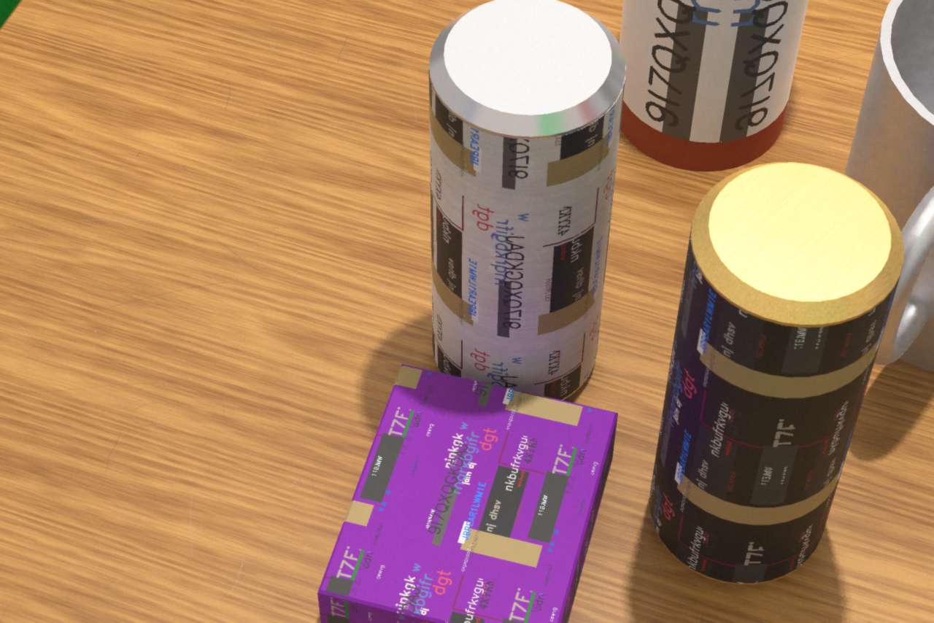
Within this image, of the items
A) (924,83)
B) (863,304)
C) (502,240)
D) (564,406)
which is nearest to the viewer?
(863,304)

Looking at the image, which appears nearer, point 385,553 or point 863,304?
point 863,304

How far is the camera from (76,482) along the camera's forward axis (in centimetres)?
57.9

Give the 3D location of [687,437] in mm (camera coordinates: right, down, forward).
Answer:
(60, 34, 513)

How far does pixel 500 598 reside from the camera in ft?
1.724

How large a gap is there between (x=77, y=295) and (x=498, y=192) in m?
0.180

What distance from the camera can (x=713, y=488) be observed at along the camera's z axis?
52.0 cm

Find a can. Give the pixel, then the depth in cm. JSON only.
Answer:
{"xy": [770, 366], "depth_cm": 46.9}

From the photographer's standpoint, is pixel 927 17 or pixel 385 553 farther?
pixel 927 17

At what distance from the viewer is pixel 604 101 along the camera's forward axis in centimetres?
49.8

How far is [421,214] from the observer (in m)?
0.647

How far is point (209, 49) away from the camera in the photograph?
69.5 centimetres

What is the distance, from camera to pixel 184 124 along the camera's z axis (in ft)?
2.204

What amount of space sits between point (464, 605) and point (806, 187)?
0.150 m

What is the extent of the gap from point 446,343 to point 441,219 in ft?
0.185

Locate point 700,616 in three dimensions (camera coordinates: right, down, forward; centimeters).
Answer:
(6.8, 8.9, 55.2)

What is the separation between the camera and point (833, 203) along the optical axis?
1.552ft

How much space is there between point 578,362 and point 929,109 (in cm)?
15.4
